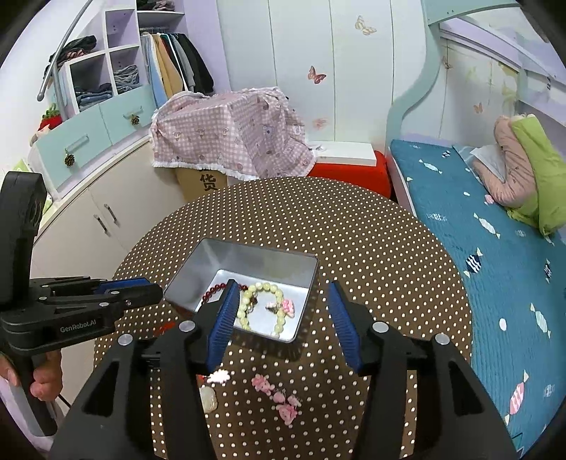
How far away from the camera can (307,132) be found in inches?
57.67

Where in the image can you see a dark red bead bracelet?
(212, 292)

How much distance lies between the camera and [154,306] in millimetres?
260

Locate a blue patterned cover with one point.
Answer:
(477, 230)

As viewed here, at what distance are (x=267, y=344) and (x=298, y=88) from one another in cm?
151.8

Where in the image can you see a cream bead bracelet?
[264,287]

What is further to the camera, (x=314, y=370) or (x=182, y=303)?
(x=182, y=303)

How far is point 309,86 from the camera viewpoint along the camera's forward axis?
1229 mm

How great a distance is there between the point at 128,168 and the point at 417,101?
67.97 inches

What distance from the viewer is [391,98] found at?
3.681 ft

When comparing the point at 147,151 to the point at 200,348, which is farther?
the point at 147,151

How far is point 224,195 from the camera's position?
1.485 ft

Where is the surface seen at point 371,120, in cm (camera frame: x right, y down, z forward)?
(61.5, -75.4, 127.7)

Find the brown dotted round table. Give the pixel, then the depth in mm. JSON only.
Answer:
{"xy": [371, 248], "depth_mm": 298}

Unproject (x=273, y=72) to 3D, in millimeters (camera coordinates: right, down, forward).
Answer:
(-57, -1073, 1201)

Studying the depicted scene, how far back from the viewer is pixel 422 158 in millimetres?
1077

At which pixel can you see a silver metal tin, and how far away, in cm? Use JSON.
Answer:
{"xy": [248, 255], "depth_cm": 25.0}

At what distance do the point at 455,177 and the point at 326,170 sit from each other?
786 millimetres

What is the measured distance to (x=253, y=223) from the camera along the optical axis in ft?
1.221

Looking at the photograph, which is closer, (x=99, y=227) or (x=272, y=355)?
(x=272, y=355)

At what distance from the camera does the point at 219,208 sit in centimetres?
42.0

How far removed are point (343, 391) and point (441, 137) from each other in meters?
1.687

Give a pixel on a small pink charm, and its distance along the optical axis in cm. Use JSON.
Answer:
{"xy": [288, 307], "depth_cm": 23.8}
